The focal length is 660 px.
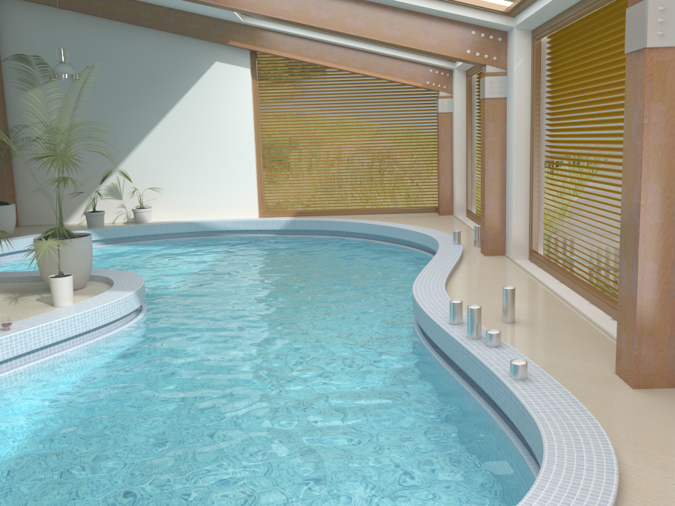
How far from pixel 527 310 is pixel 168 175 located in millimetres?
10157

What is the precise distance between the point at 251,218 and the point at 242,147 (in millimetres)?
1564

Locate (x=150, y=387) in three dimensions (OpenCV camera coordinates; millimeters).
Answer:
(-1529, 1104, 5403)

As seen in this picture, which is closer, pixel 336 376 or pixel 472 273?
pixel 336 376

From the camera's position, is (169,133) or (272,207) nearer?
(169,133)

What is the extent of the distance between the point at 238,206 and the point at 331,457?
10975 millimetres

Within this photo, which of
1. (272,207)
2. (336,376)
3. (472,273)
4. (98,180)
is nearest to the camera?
(336,376)

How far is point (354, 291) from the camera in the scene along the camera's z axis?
8553mm

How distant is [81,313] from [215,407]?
2.37 m

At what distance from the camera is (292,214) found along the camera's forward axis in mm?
14792

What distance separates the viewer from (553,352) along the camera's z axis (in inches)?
203

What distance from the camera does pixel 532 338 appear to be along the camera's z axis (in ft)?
18.1

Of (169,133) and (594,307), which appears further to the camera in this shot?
(169,133)

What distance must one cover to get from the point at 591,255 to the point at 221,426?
1488cm

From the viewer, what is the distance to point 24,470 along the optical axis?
409 cm

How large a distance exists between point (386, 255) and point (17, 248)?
675cm

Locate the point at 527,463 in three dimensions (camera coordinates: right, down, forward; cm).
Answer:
(114, 126, 397)

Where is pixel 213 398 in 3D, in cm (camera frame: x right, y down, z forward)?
(-97, 113, 514)

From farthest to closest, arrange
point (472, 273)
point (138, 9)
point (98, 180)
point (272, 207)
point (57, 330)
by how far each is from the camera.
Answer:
1. point (272, 207)
2. point (98, 180)
3. point (138, 9)
4. point (472, 273)
5. point (57, 330)

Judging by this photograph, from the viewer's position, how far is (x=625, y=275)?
174 inches

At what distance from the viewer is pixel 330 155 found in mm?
23245

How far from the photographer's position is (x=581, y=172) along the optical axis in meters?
7.38

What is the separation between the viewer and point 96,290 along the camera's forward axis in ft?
26.1
